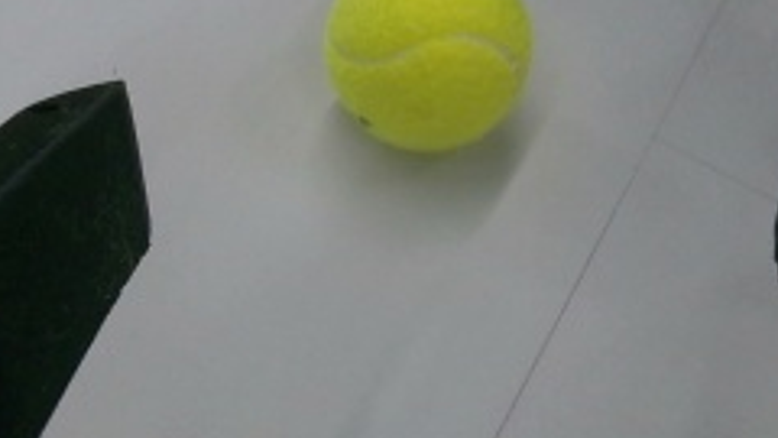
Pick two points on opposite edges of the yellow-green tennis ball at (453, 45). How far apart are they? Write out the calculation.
Real size ≈ 6.2 cm
Opposite edges: (325, 45), (530, 45)
Size in pixels = 530 − 325 = 205 px
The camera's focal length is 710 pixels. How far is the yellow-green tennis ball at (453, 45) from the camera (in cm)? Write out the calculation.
Depth = focal length × real size / size in pixels = 710 × 6.2 / 205 = 21.5 cm
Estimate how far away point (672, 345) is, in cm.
21.4
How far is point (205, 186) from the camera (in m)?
0.230
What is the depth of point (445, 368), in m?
0.203
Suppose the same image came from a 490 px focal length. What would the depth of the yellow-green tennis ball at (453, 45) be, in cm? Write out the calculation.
Depth = focal length × real size / size in pixels = 490 × 6.2 / 205 = 14.8 cm
